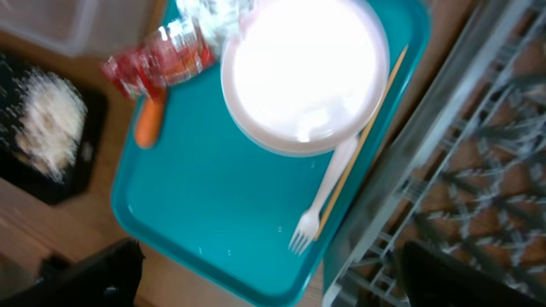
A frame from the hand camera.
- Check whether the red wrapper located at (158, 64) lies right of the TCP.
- no
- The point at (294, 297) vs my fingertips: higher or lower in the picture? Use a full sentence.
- In the picture, the point at (294, 297) appears lower than the fingertips.
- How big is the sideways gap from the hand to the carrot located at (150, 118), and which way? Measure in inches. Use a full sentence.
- Measured left/right from the fingertips, the carrot located at (150, 118) sits 6.1 in to the left.
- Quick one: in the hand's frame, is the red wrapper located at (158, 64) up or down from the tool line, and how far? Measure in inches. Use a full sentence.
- The gripper's vertical error to the red wrapper located at (158, 64), expressed in its own frame, is 1.2 in up.
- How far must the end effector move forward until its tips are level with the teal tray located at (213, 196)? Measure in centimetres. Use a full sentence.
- The remaining forward travel before the fingers are even with the teal tray located at (213, 196) is 23.8 cm.
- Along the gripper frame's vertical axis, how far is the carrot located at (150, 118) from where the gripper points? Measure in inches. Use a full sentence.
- The up/down move of the end effector in its own frame that lines it up with the carrot located at (150, 118) is 1.4 in down.
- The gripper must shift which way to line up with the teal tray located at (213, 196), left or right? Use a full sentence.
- To center on the teal tray located at (213, 196), the arm must translate left.
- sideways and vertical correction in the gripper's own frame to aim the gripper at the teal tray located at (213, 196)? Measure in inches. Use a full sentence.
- To line the gripper up with the teal tray located at (213, 196) in its own frame, it should move 3.0 in to the left and 5.3 in down.
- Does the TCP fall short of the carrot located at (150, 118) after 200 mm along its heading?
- yes
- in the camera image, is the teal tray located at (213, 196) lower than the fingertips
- No.
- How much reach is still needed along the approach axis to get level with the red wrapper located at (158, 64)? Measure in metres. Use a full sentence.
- Depth-wise, along the approach, the red wrapper located at (158, 64) lies in front of the fingers by 0.265 m.
